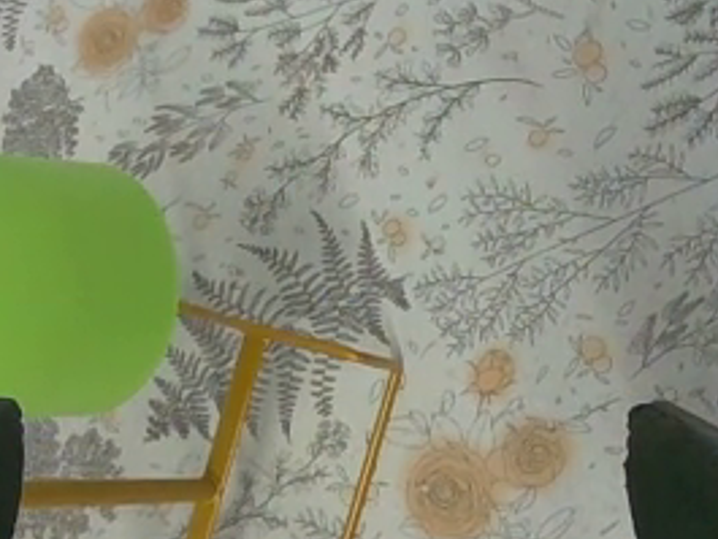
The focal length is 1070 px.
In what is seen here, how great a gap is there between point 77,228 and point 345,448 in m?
0.23

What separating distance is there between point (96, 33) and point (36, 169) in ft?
1.04

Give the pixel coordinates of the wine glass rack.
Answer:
[218,486]

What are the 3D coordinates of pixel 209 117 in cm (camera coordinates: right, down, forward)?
(-7.8, -7.9, 55.4)

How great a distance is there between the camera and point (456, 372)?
0.48 m

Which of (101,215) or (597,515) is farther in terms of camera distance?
(597,515)

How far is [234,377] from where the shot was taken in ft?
1.55

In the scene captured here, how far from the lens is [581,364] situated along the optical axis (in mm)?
454

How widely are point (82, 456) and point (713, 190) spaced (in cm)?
33.9

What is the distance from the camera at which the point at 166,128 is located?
1.854ft

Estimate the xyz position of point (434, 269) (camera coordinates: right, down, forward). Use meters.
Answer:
(0.034, 0.000, 0.489)

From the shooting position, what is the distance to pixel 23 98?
2.007 feet

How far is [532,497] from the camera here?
1.489ft

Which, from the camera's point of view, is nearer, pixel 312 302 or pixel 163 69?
pixel 312 302

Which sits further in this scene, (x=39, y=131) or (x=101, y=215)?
(x=39, y=131)

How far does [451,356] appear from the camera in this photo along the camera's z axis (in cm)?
47.9

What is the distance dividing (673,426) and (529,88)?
1.209ft

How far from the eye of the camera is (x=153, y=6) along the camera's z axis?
0.58 meters
